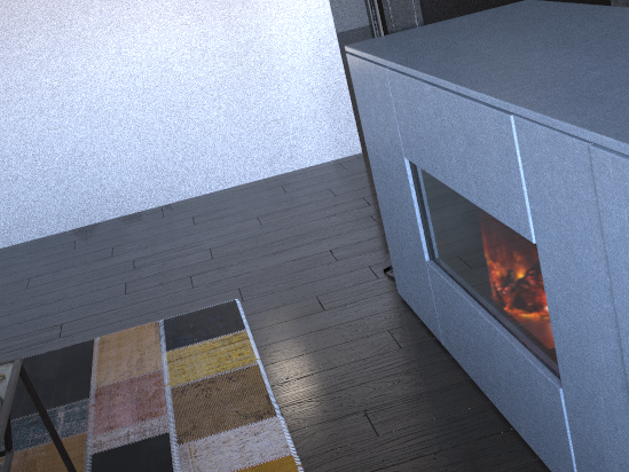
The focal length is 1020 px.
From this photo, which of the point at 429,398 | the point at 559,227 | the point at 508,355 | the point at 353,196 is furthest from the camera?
the point at 353,196

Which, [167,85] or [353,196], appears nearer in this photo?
[353,196]

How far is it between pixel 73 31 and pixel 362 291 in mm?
2354

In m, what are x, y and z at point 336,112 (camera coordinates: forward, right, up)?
(5.32, 0.11, 0.65)

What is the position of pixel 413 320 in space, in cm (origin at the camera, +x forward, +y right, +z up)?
(314, 30, -26)

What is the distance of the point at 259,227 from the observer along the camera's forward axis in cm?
448

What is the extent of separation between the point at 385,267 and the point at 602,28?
4.77ft

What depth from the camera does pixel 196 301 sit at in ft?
12.3

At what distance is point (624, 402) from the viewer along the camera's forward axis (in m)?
1.67

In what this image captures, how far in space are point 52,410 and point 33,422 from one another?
0.22ft

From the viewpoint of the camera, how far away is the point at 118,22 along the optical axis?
4.99m

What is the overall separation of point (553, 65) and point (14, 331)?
2.56 meters

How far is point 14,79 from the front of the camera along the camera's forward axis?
196 inches

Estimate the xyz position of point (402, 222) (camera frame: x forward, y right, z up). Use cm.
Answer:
(296, 26, 4)

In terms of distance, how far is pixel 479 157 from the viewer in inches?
81.0

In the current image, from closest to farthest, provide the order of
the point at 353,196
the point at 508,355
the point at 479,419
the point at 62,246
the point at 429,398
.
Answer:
the point at 508,355
the point at 479,419
the point at 429,398
the point at 353,196
the point at 62,246

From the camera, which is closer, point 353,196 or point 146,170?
point 353,196

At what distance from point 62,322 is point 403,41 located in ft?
5.86

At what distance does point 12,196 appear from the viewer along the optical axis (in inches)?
202

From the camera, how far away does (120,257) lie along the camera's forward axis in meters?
4.52

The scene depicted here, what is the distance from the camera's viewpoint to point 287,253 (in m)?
4.04

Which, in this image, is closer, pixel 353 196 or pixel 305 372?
pixel 305 372

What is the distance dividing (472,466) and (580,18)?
113 cm
